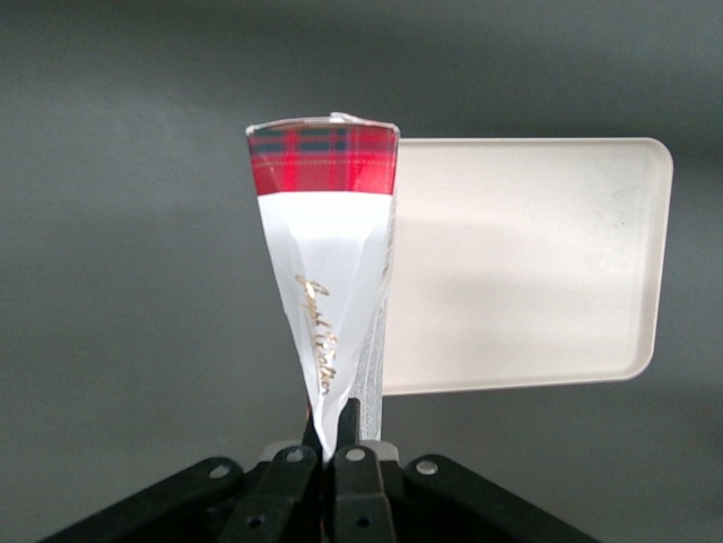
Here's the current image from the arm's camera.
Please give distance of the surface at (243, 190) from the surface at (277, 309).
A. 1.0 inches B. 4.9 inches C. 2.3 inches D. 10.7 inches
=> B. 4.9 inches
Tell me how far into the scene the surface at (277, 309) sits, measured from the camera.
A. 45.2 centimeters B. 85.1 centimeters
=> A. 45.2 centimeters
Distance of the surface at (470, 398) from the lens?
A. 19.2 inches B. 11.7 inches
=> A. 19.2 inches
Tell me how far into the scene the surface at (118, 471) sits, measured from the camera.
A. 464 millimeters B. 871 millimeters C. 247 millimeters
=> A. 464 millimeters
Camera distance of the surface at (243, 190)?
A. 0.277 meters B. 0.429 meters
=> B. 0.429 meters
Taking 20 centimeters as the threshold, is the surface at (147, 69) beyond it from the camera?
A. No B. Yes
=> B. Yes
